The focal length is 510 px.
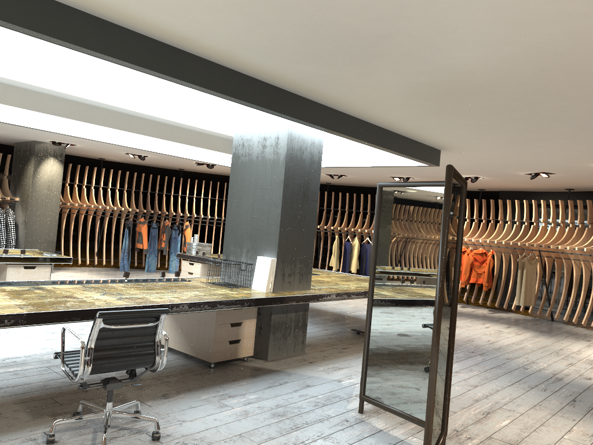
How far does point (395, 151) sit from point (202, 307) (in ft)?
11.1

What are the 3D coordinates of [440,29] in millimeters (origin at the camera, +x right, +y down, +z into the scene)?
(907, -1153, 3223)

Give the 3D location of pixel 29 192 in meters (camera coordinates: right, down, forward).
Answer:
(-5.57, -0.45, 10.70)

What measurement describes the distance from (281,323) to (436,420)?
2.72 meters

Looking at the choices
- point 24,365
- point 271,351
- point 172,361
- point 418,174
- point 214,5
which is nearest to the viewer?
point 214,5

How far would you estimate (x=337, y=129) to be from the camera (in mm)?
5637

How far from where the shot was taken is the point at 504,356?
6.81 meters

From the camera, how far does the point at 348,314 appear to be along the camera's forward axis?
358 inches

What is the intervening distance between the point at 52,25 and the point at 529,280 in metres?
9.85

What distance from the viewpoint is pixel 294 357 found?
5.77 meters

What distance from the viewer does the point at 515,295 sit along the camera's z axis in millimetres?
12182

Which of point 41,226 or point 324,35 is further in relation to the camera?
point 41,226

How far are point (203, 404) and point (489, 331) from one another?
616 cm

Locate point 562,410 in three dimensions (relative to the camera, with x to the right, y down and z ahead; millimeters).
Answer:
(2446, 1812, 4730)

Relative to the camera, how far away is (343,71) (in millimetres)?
4241

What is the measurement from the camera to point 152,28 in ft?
12.0

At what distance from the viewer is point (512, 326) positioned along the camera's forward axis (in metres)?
9.44

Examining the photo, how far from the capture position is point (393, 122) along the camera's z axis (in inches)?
235

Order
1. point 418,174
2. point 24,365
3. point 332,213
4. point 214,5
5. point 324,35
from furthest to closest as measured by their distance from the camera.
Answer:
point 332,213 → point 418,174 → point 24,365 → point 324,35 → point 214,5

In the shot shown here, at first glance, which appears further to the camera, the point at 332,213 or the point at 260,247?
the point at 332,213

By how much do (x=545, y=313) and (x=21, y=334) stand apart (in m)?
10.8

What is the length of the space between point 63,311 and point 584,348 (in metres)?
7.57

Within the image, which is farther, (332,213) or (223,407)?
(332,213)
